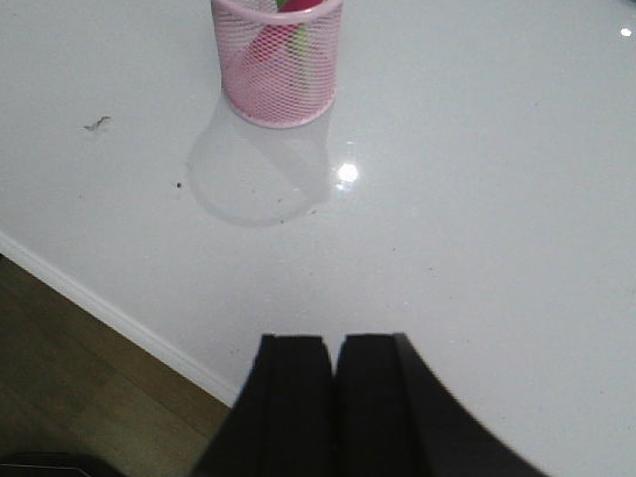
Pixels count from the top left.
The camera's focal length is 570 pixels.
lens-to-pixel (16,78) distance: 40 cm.
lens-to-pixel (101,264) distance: 34 cm.
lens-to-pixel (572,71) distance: 42 cm.
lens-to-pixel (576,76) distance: 42 cm.
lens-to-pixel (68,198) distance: 36 cm.
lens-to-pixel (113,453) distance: 104 cm.
